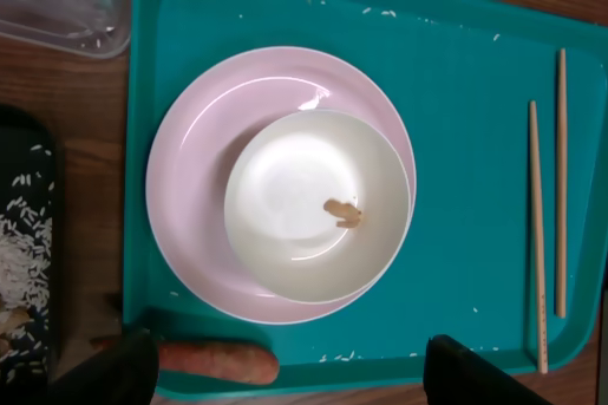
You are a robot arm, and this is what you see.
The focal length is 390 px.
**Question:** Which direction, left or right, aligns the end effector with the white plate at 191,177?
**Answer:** Left, no doubt.

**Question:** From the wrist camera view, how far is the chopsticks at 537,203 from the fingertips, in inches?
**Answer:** Estimated at 12.8 in.

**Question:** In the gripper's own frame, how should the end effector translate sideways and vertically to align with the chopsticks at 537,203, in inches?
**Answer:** It's 8.5 in to the right and 2.7 in down in the gripper's frame.

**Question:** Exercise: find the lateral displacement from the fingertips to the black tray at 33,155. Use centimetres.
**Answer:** 16.0 cm to the left.

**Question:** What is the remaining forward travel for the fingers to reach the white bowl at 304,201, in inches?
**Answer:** Around 7.1 in forward.

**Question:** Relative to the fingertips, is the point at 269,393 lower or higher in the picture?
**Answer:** In the picture, the point at 269,393 appears lower than the fingertips.

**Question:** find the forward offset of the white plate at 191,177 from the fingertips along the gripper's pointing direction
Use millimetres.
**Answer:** Around 166 mm forward.

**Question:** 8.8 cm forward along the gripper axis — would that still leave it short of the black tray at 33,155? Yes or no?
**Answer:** yes

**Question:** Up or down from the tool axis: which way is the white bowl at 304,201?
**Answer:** To aim directly at the white bowl at 304,201, the end effector must shift, in its own frame, down.

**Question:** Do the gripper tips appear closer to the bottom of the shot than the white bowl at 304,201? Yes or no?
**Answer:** Yes.

